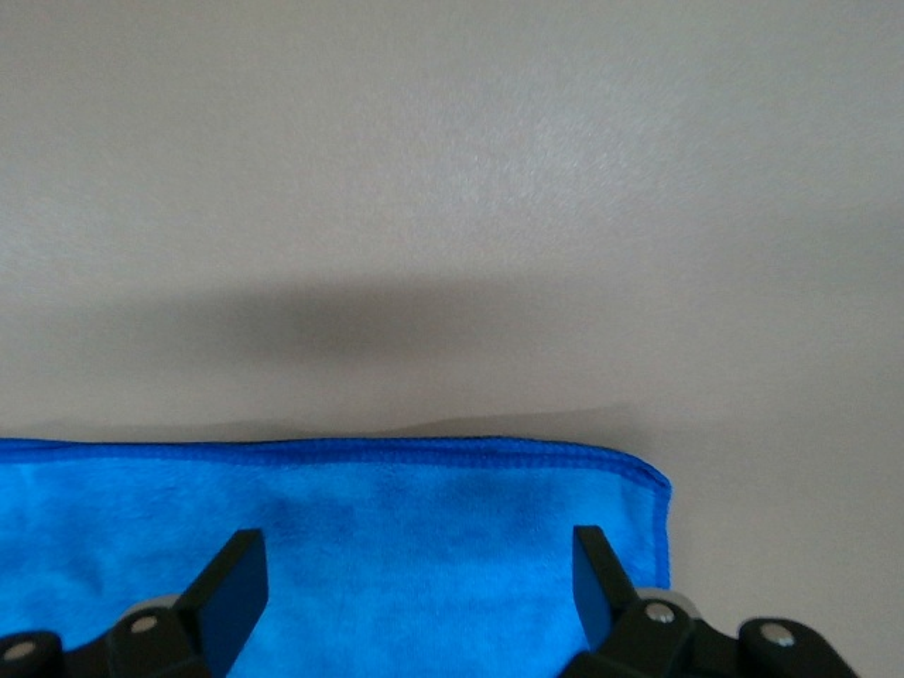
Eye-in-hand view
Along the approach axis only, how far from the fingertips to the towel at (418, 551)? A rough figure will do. Approx. 5 centimetres.
